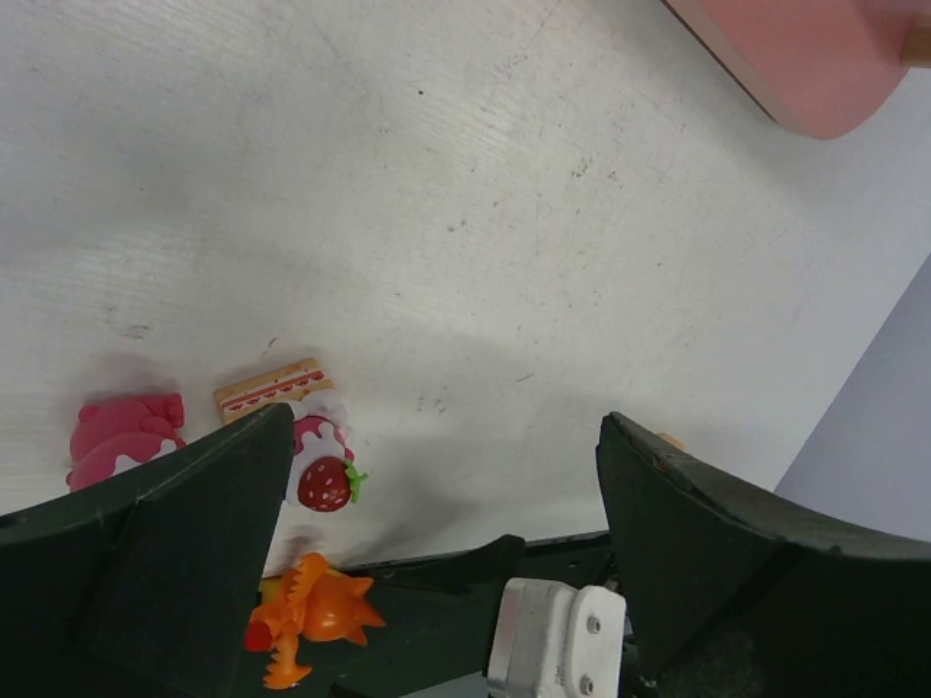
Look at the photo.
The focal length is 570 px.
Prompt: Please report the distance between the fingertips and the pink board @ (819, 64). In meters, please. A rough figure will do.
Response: 0.33 m.

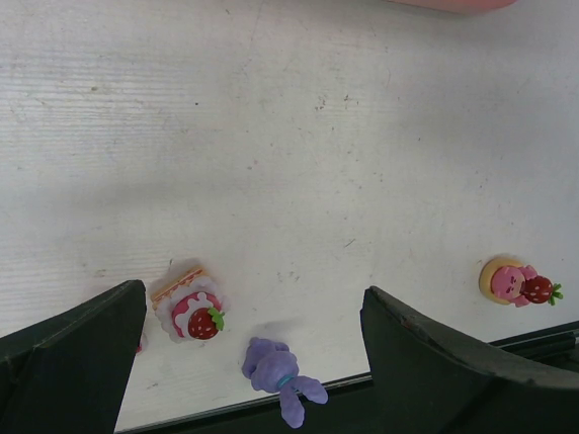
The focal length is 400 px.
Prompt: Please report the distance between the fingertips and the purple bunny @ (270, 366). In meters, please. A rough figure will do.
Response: 0.18 m.

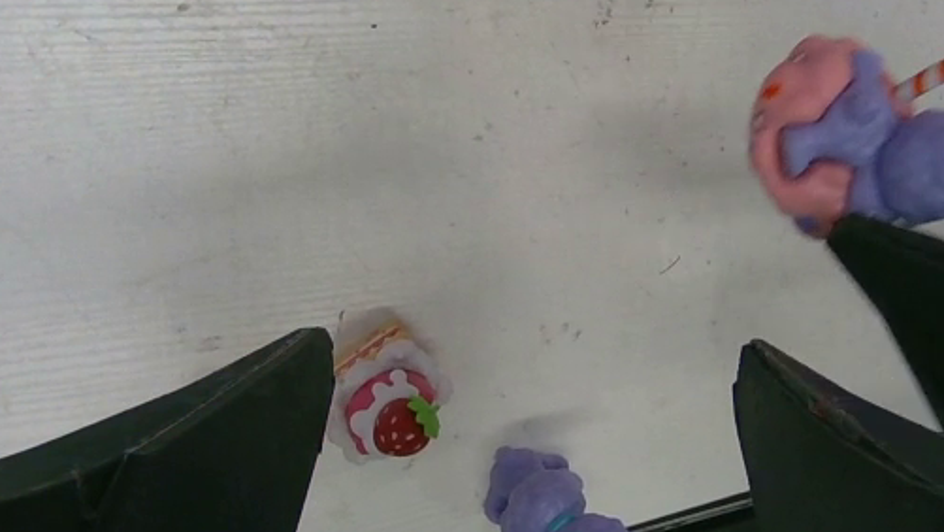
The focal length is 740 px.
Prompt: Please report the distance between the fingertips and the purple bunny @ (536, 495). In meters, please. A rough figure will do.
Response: 0.19 m.

